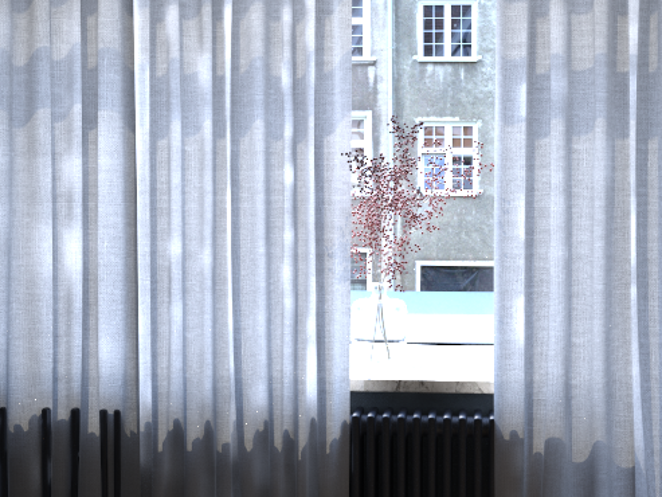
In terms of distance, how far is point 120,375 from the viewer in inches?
146

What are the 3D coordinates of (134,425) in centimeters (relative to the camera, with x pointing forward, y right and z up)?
(366, -60, -54)

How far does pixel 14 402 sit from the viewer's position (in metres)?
3.72

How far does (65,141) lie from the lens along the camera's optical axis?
367 centimetres

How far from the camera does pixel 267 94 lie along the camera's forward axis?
3.54 metres

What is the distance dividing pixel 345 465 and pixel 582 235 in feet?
3.26

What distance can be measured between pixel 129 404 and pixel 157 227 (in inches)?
21.8

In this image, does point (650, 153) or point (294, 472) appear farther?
point (294, 472)

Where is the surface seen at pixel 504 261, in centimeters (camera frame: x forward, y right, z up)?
(351, 51, -4)

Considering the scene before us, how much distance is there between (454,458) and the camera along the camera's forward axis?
12.3ft

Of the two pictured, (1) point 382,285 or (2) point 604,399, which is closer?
(2) point 604,399

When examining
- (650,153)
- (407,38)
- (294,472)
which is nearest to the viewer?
(650,153)

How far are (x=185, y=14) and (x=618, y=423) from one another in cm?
175

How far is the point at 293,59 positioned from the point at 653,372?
1389 millimetres

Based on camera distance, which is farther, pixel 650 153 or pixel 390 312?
pixel 390 312

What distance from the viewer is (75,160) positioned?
3714 millimetres

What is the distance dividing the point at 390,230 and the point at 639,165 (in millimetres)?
793

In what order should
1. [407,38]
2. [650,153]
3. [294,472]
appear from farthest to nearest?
[407,38] → [294,472] → [650,153]

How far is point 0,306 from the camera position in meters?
3.76

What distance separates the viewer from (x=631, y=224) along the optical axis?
3461mm

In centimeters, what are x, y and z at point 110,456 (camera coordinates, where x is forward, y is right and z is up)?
(374, -68, -64)

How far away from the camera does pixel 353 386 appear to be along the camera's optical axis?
3.72 metres

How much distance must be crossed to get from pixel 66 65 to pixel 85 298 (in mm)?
719
